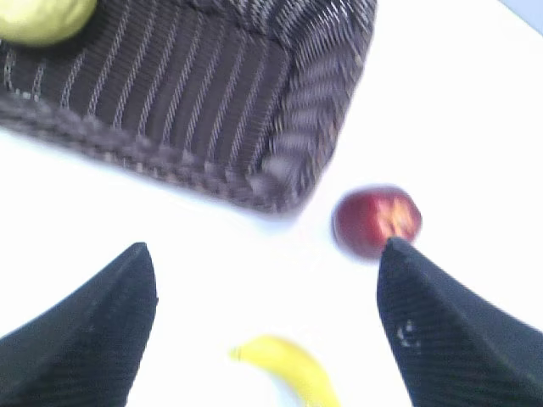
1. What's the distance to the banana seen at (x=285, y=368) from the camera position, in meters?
0.36
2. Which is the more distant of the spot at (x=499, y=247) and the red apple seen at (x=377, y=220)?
spot at (x=499, y=247)
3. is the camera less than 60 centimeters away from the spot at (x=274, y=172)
Yes
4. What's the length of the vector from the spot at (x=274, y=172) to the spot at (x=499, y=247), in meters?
0.23
